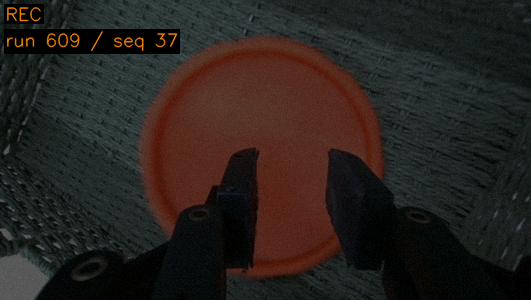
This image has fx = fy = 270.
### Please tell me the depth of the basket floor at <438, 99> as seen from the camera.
6.5 inches

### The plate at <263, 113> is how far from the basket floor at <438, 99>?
4.3 inches

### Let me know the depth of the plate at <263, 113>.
7.2 inches

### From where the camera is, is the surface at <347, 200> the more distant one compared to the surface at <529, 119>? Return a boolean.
false

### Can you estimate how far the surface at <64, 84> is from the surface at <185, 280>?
11.8 inches

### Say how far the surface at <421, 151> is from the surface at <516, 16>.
3.5 inches

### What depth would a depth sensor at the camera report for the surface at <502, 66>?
6.1 inches

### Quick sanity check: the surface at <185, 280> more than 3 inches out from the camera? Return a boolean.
false

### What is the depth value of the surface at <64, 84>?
10.5 inches

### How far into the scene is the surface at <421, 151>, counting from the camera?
6.6 inches

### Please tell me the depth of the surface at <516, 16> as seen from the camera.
6.0 inches

